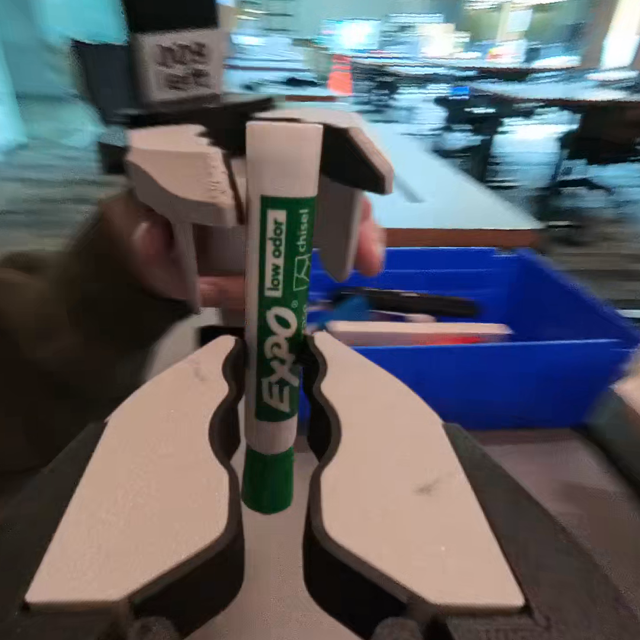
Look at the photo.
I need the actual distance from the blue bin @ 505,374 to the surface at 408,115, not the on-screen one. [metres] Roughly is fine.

5.43 metres

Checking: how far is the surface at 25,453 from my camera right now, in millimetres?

324 millimetres

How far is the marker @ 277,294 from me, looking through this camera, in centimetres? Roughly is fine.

13 centimetres

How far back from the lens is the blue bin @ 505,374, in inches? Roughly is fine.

16 inches

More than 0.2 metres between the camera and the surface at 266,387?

Nope

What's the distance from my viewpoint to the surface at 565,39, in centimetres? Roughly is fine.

557 centimetres

